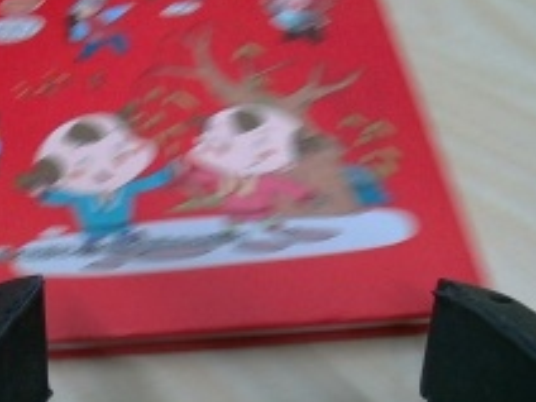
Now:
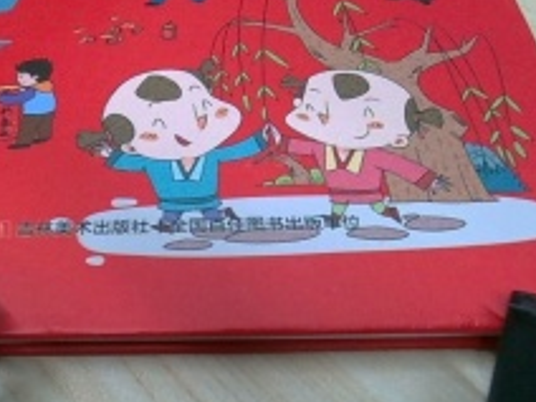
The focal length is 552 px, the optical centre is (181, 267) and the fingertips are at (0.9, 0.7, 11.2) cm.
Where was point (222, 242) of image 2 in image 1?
[132, 261]
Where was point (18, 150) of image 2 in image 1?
out of view
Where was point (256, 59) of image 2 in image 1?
[168, 102]
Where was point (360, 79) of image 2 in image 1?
[255, 115]
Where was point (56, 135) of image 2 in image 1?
out of view
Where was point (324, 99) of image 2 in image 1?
[225, 134]
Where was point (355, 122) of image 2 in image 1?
[250, 152]
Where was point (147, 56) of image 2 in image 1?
[77, 105]
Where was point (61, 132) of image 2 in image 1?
[3, 175]
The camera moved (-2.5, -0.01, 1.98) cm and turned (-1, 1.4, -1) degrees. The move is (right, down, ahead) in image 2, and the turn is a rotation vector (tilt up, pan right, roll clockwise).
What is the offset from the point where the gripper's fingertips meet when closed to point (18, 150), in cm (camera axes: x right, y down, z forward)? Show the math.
In image 1: out of view, so can't triangulate
Estimated depth: about 10.6 cm
Right of the camera = (x - centre x) * depth / focal length = (18 - 181) * 10.6 / 552 = -3.1 cm
Down from the camera = (y - centre y) * depth / focal length = (150 - 267) * 10.6 / 552 = -2.2 cm
From the fingertips = (right, down, depth) - fingertips = (-3.1, -2.2, 10.6) - (0.9, 0.7, 11.2) = (-4.0, -2.9, -0.6) cm
Between the fingers? no
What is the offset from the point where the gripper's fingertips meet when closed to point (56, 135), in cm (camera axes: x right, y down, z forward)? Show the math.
In image 1: out of view, so can't triangulate
Estimated depth: about 10.7 cm
Right of the camera = (x - centre x) * depth / focal length = (56 - 181) * 10.7 / 552 = -2.4 cm
Down from the camera = (y - centre y) * depth / focal length = (135 - 267) * 10.7 / 552 = -2.6 cm
From the fingertips = (right, down, depth) - fingertips = (-2.4, -2.6, 10.7) - (0.9, 0.7, 11.2) = (-3.3, -3.3, -0.5) cm
Between the fingers? no
